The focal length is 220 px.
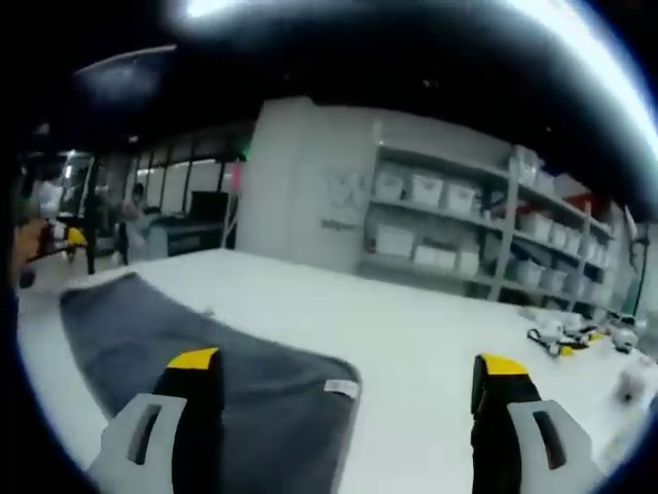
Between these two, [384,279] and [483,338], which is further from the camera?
[384,279]

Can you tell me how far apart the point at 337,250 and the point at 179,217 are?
6.906 ft

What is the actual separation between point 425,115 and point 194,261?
2.935 m

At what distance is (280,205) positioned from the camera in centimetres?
261.2

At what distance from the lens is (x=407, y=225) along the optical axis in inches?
99.45

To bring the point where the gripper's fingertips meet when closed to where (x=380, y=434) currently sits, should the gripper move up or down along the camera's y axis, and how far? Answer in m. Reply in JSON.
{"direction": "down", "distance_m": 0.170}

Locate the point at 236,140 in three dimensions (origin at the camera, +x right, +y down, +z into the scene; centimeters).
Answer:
(-183.7, -203.9, 308.1)

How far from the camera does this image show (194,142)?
3170 mm

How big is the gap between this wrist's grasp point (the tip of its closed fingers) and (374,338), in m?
0.373

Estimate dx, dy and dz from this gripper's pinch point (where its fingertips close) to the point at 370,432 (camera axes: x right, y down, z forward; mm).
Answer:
(24, 168, 85)

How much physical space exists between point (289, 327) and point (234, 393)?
0.753ft

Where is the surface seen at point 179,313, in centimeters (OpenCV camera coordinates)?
(-37.0, 12.5, 38.3)

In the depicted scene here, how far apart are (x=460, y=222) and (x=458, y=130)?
4.158 feet

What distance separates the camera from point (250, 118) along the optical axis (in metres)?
2.809

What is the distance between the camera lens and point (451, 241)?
2.458 meters

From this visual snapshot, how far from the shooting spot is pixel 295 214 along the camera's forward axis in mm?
2680

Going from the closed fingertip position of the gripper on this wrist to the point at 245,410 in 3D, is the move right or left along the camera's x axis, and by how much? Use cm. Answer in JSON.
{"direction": "left", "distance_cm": 13.5}

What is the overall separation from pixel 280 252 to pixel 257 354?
247.5 cm

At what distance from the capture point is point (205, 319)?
39.6 cm

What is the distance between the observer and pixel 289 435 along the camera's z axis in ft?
0.618

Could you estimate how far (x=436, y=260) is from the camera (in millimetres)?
2182

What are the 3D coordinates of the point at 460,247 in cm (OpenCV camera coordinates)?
(145.6, -13.0, 244.7)

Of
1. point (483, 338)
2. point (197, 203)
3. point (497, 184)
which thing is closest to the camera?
point (483, 338)

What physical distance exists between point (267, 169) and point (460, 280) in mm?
2817

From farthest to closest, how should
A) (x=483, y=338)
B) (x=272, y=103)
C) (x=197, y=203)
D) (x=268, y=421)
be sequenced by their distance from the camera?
(x=197, y=203) → (x=272, y=103) → (x=483, y=338) → (x=268, y=421)

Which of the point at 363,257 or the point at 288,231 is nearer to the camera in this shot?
the point at 363,257

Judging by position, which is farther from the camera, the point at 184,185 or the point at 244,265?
the point at 184,185
